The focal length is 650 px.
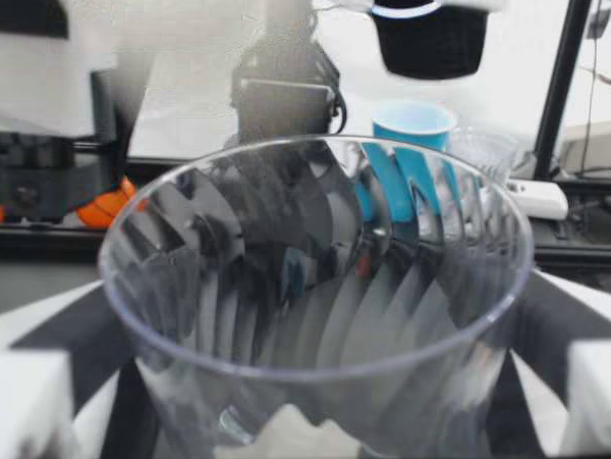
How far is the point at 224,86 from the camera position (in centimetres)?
91.8

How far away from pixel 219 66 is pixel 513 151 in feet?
1.407

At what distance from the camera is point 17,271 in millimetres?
606

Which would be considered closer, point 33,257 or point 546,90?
point 33,257

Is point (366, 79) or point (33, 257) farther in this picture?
point (366, 79)

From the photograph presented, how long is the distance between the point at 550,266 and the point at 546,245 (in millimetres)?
25

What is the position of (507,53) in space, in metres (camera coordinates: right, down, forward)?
(0.245, -0.214, 0.781)

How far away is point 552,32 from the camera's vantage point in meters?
0.743

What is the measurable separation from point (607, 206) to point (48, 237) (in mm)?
621

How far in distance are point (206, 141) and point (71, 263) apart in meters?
0.330

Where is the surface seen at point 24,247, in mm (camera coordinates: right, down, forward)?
(-273, 17, 641)

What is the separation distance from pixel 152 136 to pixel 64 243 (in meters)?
0.295

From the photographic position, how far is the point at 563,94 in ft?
2.416

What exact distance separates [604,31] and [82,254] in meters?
1.191

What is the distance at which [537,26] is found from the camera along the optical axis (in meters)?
0.749

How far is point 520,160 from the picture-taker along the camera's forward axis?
0.792m

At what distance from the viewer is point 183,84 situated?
35.84 inches

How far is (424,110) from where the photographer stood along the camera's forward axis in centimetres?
70.6

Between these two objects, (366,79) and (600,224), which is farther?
(366,79)

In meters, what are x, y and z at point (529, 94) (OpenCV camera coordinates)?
(0.275, -0.166, 0.790)

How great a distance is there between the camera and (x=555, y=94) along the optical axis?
2.420 ft
